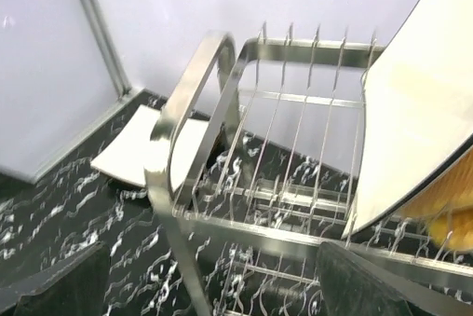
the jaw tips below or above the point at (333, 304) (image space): above
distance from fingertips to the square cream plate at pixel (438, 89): 204 mm
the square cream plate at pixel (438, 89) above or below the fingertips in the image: above
